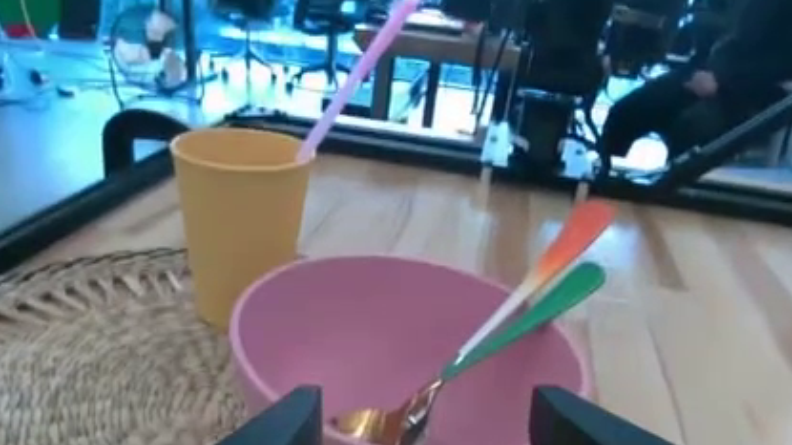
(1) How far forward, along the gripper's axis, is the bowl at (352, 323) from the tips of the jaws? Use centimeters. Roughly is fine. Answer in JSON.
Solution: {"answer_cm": 20}
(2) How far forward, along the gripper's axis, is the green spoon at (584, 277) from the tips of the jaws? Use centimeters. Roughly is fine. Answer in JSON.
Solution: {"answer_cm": 18}
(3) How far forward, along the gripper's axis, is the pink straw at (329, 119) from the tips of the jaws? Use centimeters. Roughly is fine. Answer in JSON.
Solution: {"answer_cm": 26}
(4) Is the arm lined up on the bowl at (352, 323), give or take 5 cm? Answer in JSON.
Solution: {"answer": false}
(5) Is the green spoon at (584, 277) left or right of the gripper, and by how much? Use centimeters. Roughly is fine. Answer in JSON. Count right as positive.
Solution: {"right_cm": 9}
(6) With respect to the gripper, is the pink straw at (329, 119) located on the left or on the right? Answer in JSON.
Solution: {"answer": "left"}
